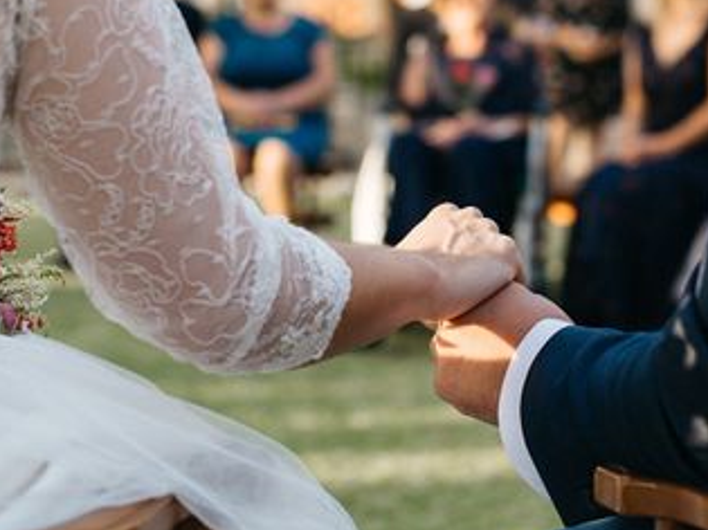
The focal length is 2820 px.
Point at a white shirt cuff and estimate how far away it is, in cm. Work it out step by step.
Location: (515, 400)
Edges: (522, 479), (538, 322)
Apparent size = √((538 - 522)² + (479 - 322)²) = 158 px
True size ≈ 10.1 cm
Distance from the camera = focal length · true size / apparent size = 2820 · 10.1 / 158 = 180.3 cm
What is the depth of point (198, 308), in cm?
166.8
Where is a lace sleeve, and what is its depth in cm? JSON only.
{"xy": [138, 113], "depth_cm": 159.7}
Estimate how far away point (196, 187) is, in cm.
163.4
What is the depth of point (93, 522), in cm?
156.8
